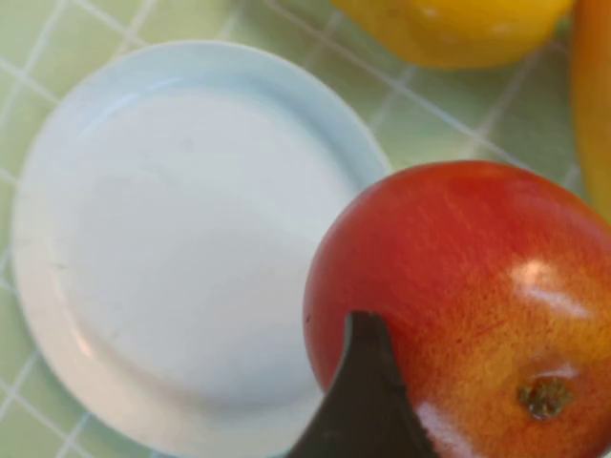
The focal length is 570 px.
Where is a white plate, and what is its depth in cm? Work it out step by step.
Location: (173, 239)
Edges: (125, 435), (243, 46)
Size in pixels = √((243 − 125)² + (435 − 46)²) = 407 px
True size ≈ 18.6 cm
Depth = focal length × true size / size in pixels = 570 × 18.6 / 407 = 26.0 cm
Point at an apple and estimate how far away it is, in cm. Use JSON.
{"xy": [458, 287], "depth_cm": 11.4}
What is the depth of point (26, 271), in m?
0.282
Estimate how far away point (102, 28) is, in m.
0.285
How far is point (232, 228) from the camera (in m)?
0.275
